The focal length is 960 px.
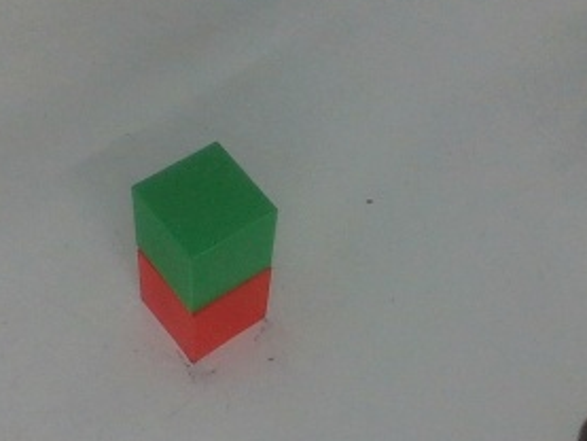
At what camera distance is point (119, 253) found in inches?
21.84

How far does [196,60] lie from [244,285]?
0.723 ft

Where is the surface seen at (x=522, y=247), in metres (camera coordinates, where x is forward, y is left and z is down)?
(0.576, -0.135, 0.016)

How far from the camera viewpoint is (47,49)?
2.137ft

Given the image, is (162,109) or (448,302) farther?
(162,109)

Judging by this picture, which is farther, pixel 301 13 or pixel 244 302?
pixel 301 13

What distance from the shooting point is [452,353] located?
532 millimetres

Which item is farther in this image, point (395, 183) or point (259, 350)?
point (395, 183)

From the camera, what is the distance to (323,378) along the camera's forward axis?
0.516 m

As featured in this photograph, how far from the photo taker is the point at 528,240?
0.580 m

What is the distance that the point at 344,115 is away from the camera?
0.624 m

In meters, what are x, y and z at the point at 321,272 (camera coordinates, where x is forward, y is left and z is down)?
(0.554, -0.016, 0.030)

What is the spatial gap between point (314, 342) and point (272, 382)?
0.113 feet

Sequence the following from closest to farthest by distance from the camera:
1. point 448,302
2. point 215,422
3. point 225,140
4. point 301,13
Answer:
point 215,422
point 448,302
point 225,140
point 301,13

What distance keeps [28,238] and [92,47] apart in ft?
0.531

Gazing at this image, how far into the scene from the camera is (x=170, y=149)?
603mm

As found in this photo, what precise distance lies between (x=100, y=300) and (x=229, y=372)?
8.5 centimetres

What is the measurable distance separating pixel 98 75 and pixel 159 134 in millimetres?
68

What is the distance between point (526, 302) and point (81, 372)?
0.830 feet

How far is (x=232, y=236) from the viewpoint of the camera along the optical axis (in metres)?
0.436

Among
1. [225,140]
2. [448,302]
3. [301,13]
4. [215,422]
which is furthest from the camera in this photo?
[301,13]

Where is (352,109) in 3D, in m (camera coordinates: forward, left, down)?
(0.627, -0.038, -0.072)

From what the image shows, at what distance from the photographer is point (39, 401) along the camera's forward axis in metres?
0.494
